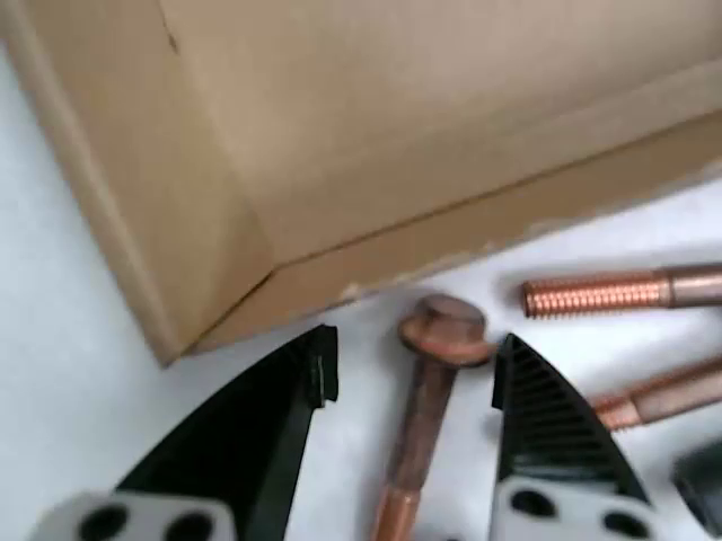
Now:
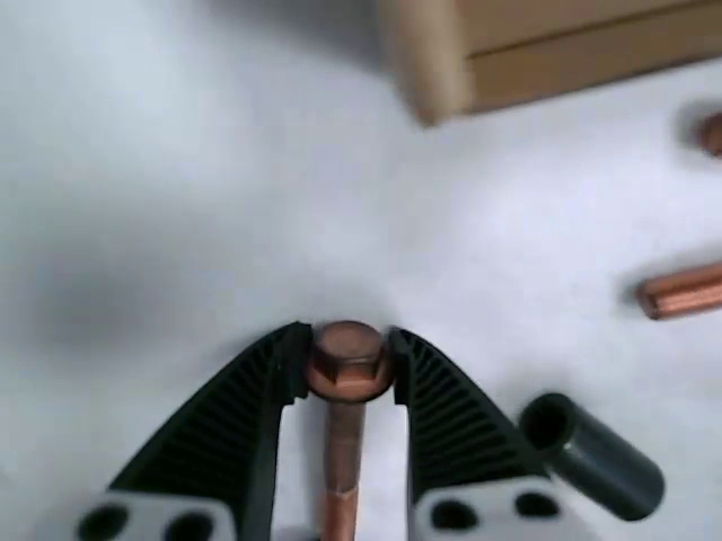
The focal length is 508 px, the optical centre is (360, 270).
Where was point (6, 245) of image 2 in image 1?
out of view
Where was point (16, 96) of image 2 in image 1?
out of view
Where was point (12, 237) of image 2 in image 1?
out of view
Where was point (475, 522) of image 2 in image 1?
on the gripper
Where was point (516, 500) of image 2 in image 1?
on the gripper
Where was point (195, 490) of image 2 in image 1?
on the gripper
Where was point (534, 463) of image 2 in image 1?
on the gripper
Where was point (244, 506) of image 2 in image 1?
on the gripper
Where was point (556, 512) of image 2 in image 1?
on the gripper
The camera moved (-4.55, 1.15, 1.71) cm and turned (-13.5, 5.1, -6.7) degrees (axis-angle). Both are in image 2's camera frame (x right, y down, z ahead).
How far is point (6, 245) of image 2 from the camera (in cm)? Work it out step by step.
In image 1: out of view, so can't triangulate
Depth ≈ 11.2 cm
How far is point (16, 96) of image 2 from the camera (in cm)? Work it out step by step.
In image 1: out of view, so can't triangulate
Depth ≈ 9.9 cm
